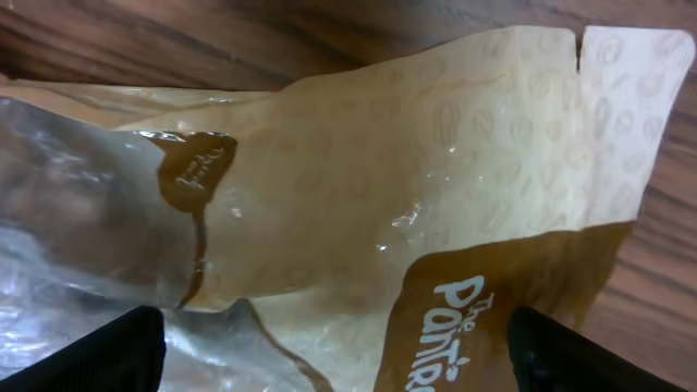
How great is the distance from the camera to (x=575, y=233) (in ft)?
0.313

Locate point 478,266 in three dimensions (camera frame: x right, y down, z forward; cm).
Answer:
(3.6, 2.0, 9.7)

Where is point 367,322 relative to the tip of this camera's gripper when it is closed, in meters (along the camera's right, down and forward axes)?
(0.007, 0.002, 0.007)

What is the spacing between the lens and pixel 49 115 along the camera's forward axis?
0.284ft

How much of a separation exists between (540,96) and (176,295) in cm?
10.9

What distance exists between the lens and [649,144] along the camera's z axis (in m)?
0.090

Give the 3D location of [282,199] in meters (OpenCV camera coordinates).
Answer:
(-0.016, 0.001, 0.091)

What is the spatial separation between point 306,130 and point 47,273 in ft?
0.269

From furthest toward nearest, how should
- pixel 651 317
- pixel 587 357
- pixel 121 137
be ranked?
pixel 651 317, pixel 121 137, pixel 587 357

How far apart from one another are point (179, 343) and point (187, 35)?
0.085 m

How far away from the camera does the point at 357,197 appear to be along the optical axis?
0.299 ft

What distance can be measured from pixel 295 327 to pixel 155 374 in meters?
0.037

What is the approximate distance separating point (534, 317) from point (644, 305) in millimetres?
52

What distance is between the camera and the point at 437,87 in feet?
0.284

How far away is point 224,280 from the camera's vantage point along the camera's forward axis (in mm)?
97

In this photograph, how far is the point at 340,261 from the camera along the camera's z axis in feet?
0.315

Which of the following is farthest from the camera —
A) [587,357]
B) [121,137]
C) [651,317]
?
[651,317]

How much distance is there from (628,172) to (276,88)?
0.096 metres

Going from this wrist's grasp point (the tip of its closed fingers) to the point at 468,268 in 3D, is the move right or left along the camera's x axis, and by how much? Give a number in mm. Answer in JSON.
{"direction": "right", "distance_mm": 34}

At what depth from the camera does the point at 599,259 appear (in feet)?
0.332

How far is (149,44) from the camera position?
0.090 m

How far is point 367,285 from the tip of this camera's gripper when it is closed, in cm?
1.2

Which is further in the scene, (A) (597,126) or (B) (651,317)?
(B) (651,317)

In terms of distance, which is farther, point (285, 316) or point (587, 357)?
point (285, 316)

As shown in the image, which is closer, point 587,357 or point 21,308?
point 587,357

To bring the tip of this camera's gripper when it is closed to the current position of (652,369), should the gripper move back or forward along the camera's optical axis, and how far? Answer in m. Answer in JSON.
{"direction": "forward", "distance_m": 0.021}

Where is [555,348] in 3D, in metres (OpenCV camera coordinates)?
(0.045, 0.033, 0.075)
